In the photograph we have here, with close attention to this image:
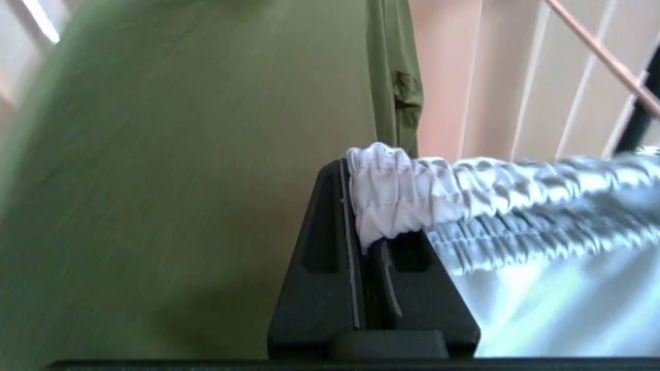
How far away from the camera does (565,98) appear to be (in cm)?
66.4

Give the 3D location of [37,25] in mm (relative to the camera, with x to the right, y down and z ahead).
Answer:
(-347, -194, 397)

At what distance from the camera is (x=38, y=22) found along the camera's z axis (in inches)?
15.43

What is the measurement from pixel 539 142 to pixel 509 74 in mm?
205

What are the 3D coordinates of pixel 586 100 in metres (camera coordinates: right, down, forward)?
(0.545, -0.178, 0.680)

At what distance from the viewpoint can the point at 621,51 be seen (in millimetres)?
633

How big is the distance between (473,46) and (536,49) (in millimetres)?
122

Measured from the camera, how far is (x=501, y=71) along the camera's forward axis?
597 millimetres

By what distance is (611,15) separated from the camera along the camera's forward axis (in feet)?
1.921

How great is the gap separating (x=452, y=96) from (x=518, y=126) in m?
0.177

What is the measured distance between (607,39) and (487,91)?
0.247 metres

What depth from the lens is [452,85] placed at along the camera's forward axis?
0.596 meters

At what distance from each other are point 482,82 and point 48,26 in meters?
0.658

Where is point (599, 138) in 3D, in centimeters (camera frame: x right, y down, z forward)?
(63.0, -10.8, 74.7)

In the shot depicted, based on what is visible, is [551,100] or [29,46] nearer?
[29,46]

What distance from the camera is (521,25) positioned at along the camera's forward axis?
0.551m

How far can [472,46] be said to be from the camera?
1.842 feet

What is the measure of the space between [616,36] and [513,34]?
0.773ft

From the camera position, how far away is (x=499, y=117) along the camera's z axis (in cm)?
65.6

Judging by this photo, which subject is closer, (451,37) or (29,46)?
(29,46)
